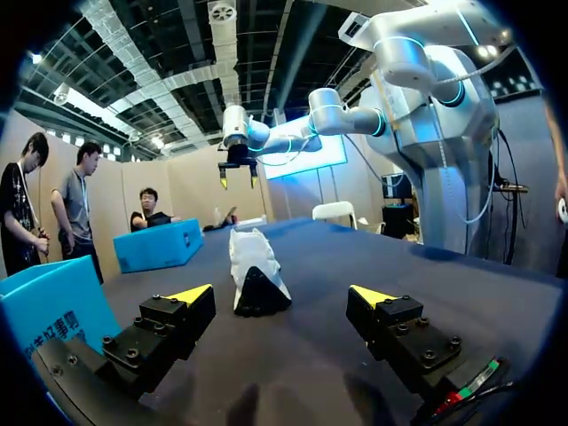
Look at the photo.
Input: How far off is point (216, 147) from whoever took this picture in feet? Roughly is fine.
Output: 8 feet
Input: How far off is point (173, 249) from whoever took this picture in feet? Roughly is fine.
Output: 2 feet
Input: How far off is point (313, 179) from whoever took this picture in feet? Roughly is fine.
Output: 8 feet
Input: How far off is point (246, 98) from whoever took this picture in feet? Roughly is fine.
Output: 16 feet
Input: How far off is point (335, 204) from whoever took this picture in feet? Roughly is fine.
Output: 6 feet
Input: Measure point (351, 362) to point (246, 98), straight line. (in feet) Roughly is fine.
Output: 20 feet
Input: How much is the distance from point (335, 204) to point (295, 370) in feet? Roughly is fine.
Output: 6 feet
